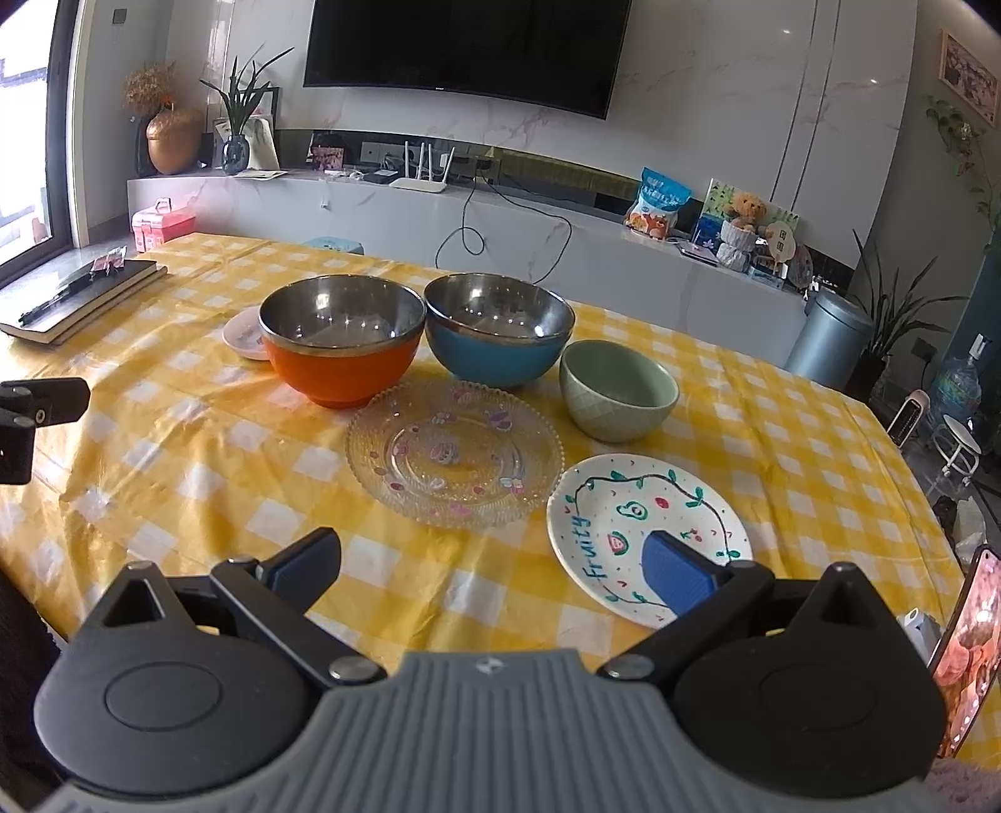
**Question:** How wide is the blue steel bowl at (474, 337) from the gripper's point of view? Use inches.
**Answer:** 4.1 inches

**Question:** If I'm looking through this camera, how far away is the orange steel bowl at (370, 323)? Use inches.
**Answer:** 14.1 inches

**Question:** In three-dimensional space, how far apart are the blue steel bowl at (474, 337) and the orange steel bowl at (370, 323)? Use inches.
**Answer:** 3.5 inches

